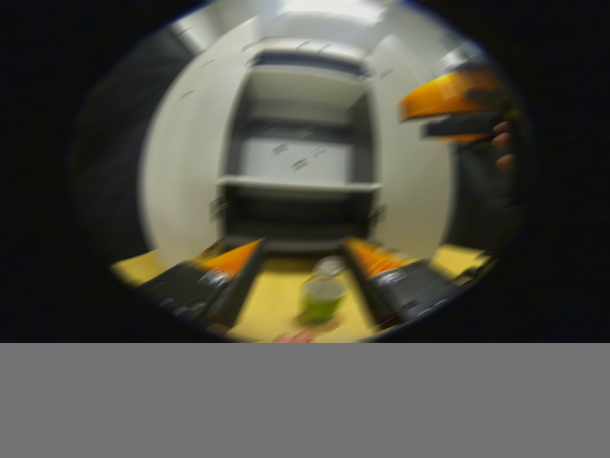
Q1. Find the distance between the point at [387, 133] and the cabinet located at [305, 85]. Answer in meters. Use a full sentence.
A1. distance from the point at [387, 133] to the cabinet located at [305, 85] is roughly 0.377 meters

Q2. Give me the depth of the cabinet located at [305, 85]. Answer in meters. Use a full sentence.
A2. In this image, the depth of the cabinet located at [305, 85] is roughly 0.516 meters.

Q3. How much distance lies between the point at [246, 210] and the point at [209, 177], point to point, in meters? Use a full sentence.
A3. From the point at [246, 210] to the point at [209, 177] it is 0.349 meters.

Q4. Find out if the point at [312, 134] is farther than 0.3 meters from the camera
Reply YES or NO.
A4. YES

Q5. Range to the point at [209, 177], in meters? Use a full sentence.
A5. Judging by eye, the point at [209, 177] is 0.290 meters from the camera.

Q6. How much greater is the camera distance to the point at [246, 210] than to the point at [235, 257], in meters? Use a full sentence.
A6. In this image, the point at [246, 210] is behind the point at [235, 257] by roughly 0.496 meters.

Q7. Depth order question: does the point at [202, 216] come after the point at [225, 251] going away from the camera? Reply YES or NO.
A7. NO

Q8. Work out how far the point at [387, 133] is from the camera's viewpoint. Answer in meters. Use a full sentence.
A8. From the lens, the point at [387, 133] is about 0.388 meters away.

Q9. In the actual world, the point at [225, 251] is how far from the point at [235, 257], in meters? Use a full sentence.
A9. A string stretched from the point at [225, 251] to the point at [235, 257] would measure 0.364 meters.

